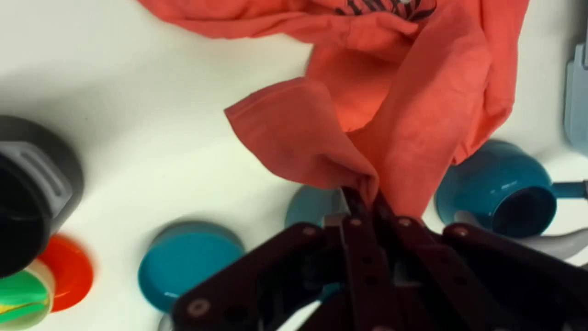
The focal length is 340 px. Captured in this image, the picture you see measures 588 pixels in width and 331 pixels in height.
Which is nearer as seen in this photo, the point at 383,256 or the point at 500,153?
the point at 383,256

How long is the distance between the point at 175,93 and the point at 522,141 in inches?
15.90

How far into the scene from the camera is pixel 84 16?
0.274 meters

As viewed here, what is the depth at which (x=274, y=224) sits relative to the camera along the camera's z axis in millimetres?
387

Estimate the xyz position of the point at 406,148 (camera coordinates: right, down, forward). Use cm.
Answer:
(5.6, -0.9, 16.8)

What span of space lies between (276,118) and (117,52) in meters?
0.207

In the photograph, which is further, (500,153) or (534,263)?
(500,153)

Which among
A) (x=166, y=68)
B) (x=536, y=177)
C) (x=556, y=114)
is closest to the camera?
(x=166, y=68)

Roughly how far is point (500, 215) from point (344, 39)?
255 mm

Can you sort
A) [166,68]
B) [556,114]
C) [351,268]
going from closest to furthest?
1. [351,268]
2. [166,68]
3. [556,114]

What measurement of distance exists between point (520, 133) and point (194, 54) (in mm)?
382

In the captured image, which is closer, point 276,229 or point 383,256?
point 383,256

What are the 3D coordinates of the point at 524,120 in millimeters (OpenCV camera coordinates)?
(273, -55, 401)

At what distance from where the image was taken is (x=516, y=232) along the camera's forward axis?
1.200ft

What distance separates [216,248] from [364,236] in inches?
11.18

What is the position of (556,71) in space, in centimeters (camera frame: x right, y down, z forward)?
(29.6, -10.8, 38.2)

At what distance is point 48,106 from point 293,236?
0.946ft

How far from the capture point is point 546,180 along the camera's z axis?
353 mm

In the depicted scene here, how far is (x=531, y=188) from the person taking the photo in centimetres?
35.6

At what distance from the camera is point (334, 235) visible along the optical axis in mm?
127

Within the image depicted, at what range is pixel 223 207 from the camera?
1.202ft

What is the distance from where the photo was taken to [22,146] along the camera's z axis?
0.231m

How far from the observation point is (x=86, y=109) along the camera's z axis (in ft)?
0.988
